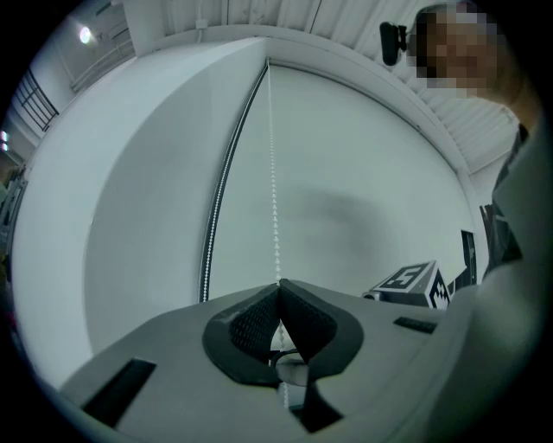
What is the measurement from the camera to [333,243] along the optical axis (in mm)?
284

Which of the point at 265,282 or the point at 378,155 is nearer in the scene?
the point at 265,282

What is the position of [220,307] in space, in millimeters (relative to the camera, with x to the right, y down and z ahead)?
(-32, 50, 62)

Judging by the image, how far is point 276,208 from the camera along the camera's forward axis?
0.29m

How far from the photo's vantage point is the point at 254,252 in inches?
10.12

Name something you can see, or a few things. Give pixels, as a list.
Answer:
- chain [274,198]

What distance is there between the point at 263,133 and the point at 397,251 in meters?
0.54

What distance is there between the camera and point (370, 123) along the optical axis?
1.602 ft

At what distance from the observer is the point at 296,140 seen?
357 millimetres

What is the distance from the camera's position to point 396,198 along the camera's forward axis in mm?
360

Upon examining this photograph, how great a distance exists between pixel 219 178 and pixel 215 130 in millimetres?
115

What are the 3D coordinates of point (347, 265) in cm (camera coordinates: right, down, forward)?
(16.6, 10.6, 27.3)

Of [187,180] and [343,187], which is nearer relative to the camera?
[187,180]

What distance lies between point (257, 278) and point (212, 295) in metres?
0.10

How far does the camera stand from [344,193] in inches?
12.85

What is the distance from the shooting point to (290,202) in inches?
11.70

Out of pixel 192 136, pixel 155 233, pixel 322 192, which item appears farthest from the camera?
pixel 322 192

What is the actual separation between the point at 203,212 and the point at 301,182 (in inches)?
9.39
